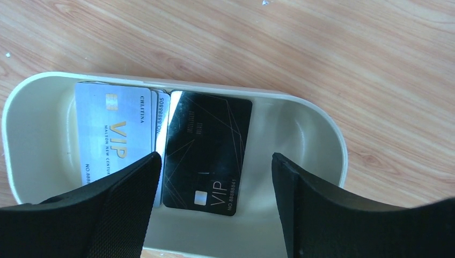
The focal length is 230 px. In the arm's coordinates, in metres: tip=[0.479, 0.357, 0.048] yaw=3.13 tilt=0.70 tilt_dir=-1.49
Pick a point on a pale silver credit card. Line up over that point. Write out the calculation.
Pale silver credit card: at (116, 115)
Spot straight below the gripper: (217, 153)
Error right in the picture: about -0.071 m
Error up in the picture: about 0.025 m
Picture right, in the arm's axes = (cos(yaw), sin(yaw)) = (cos(3.13), sin(3.13)) = (-1.000, 0.012)
Picture up, in the arm's axes = (-sin(yaw), cos(yaw)) = (-0.012, -1.000)
Move = error right * picture right + error up * picture up = -0.071 * (-1.000, 0.012) + 0.025 * (-0.012, -1.000) = (0.071, -0.026) m
Target = tip + move = (0.479, 0.357) + (0.071, -0.026) = (0.550, 0.331) m
Length of the move = sqrt(0.071^2 + (-0.026)^2) = 0.076 m
Already lined up (within 0.02 m)? 0.076 >= 0.02, so no
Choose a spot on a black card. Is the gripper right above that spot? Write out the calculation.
Black card: at (209, 118)
Spot straight below the gripper: (217, 153)
Error right in the picture: about -0.005 m
Error up in the picture: about 0.024 m
Picture right, in the arm's axes = (cos(yaw), sin(yaw)) = (cos(3.13), sin(3.13)) = (-1.000, 0.012)
Picture up, in the arm's axes = (-sin(yaw), cos(yaw)) = (-0.012, -1.000)
Move = error right * picture right + error up * picture up = -0.005 * (-1.000, 0.012) + 0.024 * (-0.012, -1.000) = (0.005, -0.024) m
Target = tip + move = (0.479, 0.357) + (0.005, -0.024) = (0.484, 0.333) m
Length of the move = sqrt(0.005^2 + (-0.024)^2) = 0.025 m
Lined up (within 0.02 m)? 0.025 >= 0.02, so no
